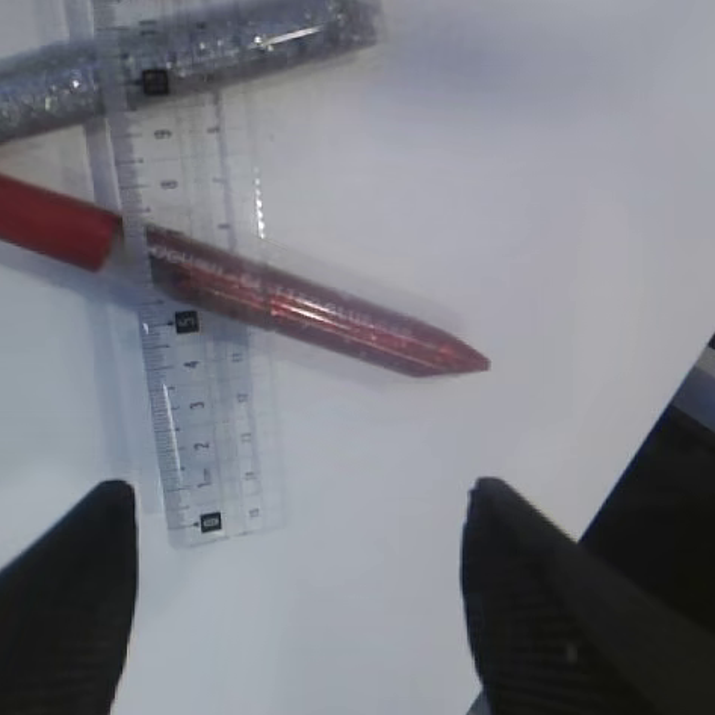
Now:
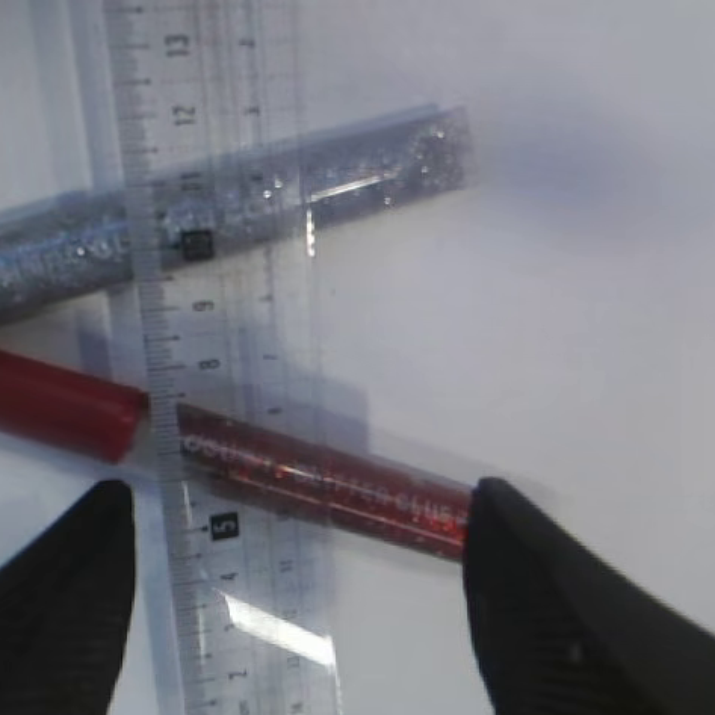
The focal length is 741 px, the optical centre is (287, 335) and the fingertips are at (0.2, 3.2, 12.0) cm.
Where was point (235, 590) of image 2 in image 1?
[197, 375]
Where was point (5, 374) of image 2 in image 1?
[5, 190]
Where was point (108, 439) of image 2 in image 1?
[89, 250]
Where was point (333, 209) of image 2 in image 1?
[265, 58]
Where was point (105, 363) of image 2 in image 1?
[84, 191]
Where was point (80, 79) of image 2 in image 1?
out of view
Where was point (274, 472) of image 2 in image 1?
[225, 278]
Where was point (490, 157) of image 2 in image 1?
[395, 23]
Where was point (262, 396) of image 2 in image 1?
[212, 214]
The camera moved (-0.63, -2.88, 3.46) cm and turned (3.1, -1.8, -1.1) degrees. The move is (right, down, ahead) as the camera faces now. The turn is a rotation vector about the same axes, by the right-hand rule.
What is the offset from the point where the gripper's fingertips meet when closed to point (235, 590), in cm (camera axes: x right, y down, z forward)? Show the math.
Match in image 1: (197, 375)
Lens distortion: small
Without the rotation = (197, 375) rotated by (-3.1, 1.8, 1.1) degrees = (219, 414)
Shift in y = 414 − 590 = -176 px
Pixels from centre = 414 − 335 = 79 px
Depth = (focal length × move down − pixels from centre × move ahead) / shift = (741 × (-2.88) − 79 × 3.46) / (-176) = (-2134.08 − 273.34) / (-176) = -2407.42 / (-176) = 13.7 cm
Right of the camera = (x − centre x) × depth / focal length = (235 − 287) × 13.7 / 741 = -1.0 cm
Down from the camera = (y − centre y) × depth / focal length = (590 − 335) × 13.7 / 741 = 4.7 cm
Offset = (right, down, depth) − fingertips = (-1.0, 4.7, 13.7) − (0.2, 3.2, 12.0) = (-1.2, 1.5, 1.7) cm
Between the fingers? no
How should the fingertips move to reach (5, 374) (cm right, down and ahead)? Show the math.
Match in image 1: (5, 190)
Lens distortion: small
Without the rotation = (5, 190) rotated by (-3.1, 1.8, 1.1) degrees = (36, 228)
Shift in y = 228 − 374 = -146 px
Pixels from centre = 228 − 335 = -107 px
Depth = (focal length × move down − pixels from centre × move ahead) / shift = (741 × (-2.88) − (-107) × 3.46) / (-146) = (-2134.08 − (-370.22)) / (-146) = -1763.86 / (-146) = 12.1 cm
Right of the camera = (x − centre x) × depth / focal length = (5 − 287) × 12.1 / 741 = -4.6 cm
Down from the camera = (y − centre y) × depth / focal length = (374 − 335) × 12.1 / 741 = 0.6 cm
Offset = (right, down, depth) − fingertips = (-4.6, 0.6, 12.1) − (0.2, 3.2, 12.0) = (-4.8, -2.6, 0.1) cm
Between the fingers? no
